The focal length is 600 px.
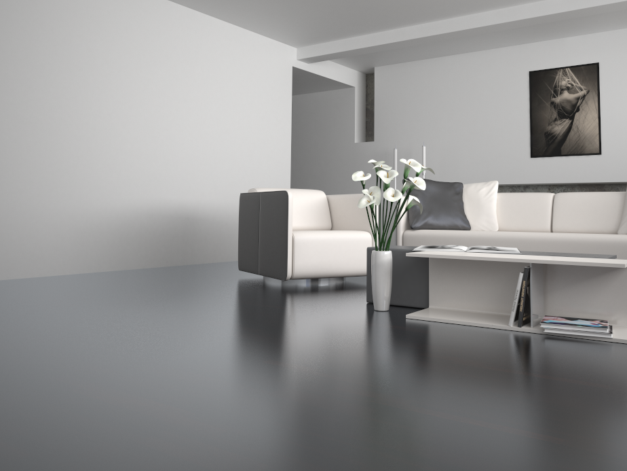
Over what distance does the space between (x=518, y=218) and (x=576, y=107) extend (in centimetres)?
222

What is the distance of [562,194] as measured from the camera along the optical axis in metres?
4.91

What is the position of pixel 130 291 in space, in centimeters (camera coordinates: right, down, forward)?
(-115, 35, 384)

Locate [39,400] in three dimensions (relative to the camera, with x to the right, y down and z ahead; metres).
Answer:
(-0.73, 0.43, 1.66)

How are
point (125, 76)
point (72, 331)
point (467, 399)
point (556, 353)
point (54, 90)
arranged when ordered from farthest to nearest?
point (125, 76) > point (54, 90) > point (72, 331) > point (556, 353) > point (467, 399)

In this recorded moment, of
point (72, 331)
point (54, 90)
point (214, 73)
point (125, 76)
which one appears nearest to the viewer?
point (72, 331)

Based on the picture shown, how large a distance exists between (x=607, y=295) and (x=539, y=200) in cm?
238

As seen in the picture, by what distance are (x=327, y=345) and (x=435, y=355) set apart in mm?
413

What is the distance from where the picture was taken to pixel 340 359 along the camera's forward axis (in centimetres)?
213

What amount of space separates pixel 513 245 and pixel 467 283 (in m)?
1.56

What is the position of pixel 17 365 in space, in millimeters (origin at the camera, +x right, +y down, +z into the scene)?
(-958, 418, 2015)

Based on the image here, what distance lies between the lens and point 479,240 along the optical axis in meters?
4.61

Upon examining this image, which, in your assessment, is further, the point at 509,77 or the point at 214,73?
the point at 509,77

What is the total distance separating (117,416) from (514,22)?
207 inches

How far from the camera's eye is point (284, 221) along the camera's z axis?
4.08 metres

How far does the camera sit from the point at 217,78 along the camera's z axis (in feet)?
19.7

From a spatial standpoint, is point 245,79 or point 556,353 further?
point 245,79

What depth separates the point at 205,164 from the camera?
5.94 metres

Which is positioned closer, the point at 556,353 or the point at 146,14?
the point at 556,353

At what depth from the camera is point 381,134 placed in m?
7.89

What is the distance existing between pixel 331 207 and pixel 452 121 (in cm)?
309

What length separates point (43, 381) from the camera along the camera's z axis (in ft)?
6.03

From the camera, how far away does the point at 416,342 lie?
2.42m
